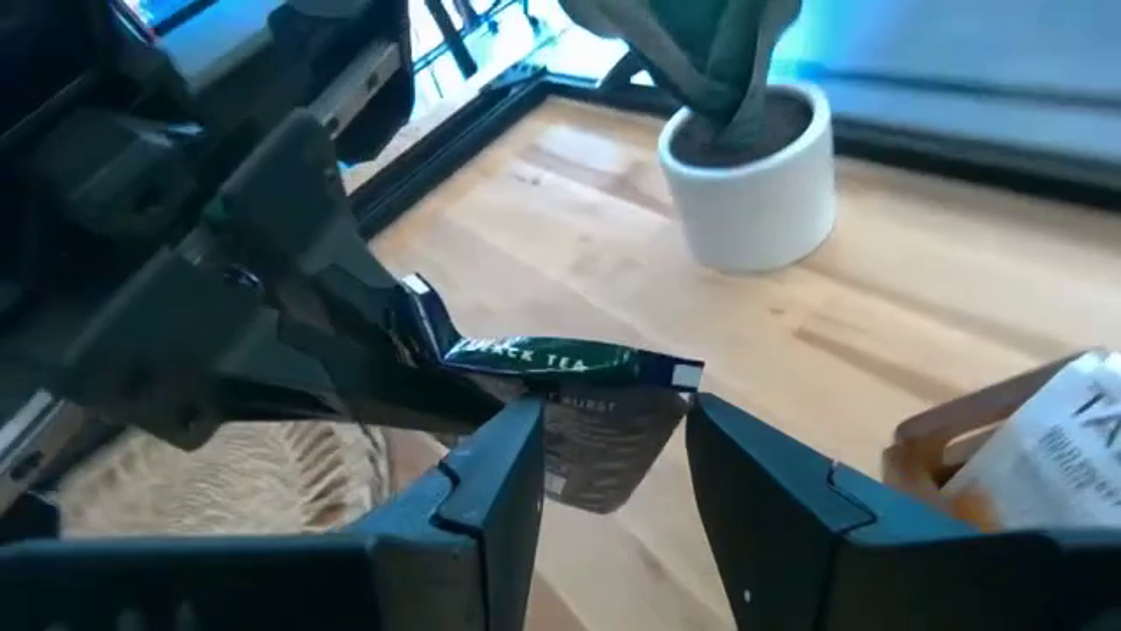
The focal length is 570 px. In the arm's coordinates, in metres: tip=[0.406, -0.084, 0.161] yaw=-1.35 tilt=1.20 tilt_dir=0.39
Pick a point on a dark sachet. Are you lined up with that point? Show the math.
Dark sachet: at (587, 437)
Where the gripper would land if lowered vertically: (628, 413)
Gap right in the image ≈ -0.013 m
Gap up in the image ≈ 0.003 m
Image right, in the arm's axes = (cos(yaw), sin(yaw)) = (cos(-1.35), sin(-1.35)) = (0.219, -0.976)
Image up, in the arm's axes = (-sin(yaw), cos(yaw)) = (0.976, 0.219)
Move = gap right × image right + gap up × image up = -0.013 × (0.219, -0.976) + 0.003 × (0.976, 0.219) = (0.000, 0.013) m
Goal = tip + move = (0.406, -0.084) + (0.000, 0.013) = (0.406, -0.071) m
Length of the move = √(0.000² + 0.013²) = 0.013 m
Lined up (within 0.02 m)? 0.013 < 0.02, so yes
